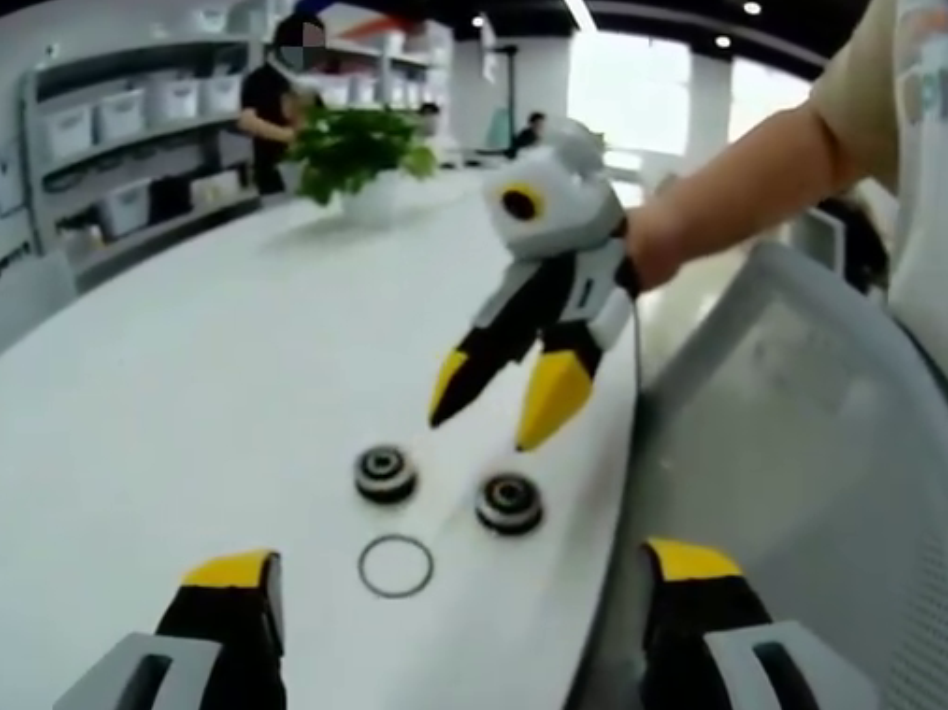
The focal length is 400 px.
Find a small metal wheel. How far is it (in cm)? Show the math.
Pixel: (387, 479)
Edges: (354, 475), (416, 475)
Size in the image = 416 − 354 = 62 px
True size ≈ 4.1 cm
Depth = focal length × true size / size in the image = 400 × 4.1 / 62 = 26.5 cm
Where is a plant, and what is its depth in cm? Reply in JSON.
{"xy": [346, 148], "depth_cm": 70.9}
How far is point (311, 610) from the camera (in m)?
0.189
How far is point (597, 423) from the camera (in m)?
0.319
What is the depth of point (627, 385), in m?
0.359
